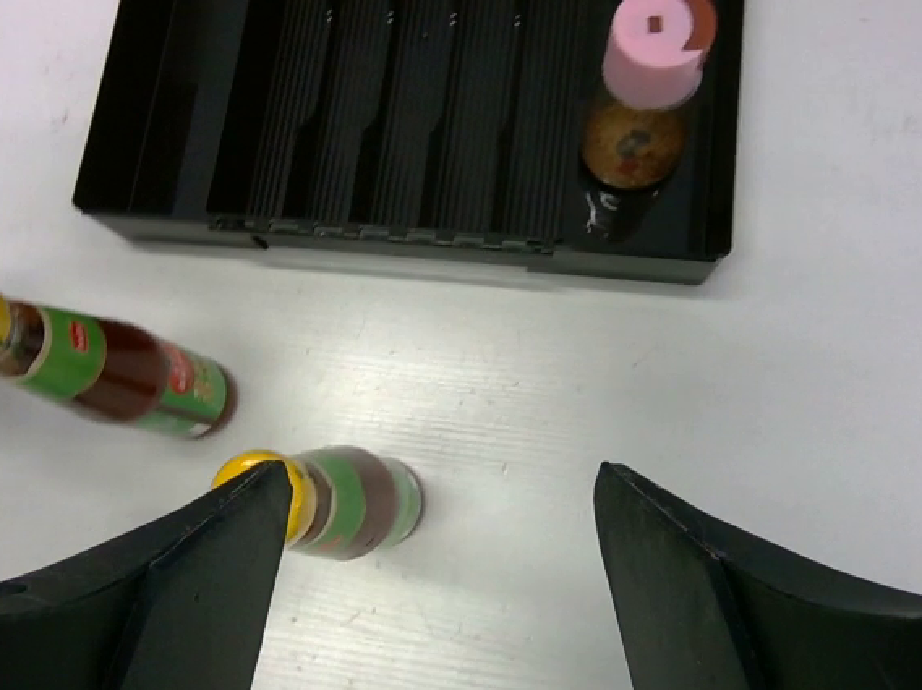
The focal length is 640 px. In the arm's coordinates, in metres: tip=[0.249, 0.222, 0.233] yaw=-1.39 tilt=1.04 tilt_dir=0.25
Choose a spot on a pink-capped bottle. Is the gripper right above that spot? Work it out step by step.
Pink-capped bottle: pixel (657, 49)
Going straight down, the gripper lands at: (495, 493)
Gap right in the picture ~ 0.087 m
Gap up in the picture ~ 0.201 m
Picture right, in the arm's axes = (cos(yaw), sin(yaw)) = (cos(-1.39), sin(-1.39)) = (0.180, -0.984)
Picture up, in the arm's axes = (-sin(yaw), cos(yaw)) = (0.984, 0.180)
Move = gap right * picture right + gap up * picture up = 0.087 * (0.180, -0.984) + 0.201 * (0.984, 0.180) = (0.213, -0.049) m
Target = tip + move = (0.249, 0.222) + (0.213, -0.049) = (0.462, 0.173) m
Distance to move = sqrt(0.213**2 + (-0.049)**2) = 0.219 m
Lined up (within 0.02 m)? 0.219 >= 0.02, so no
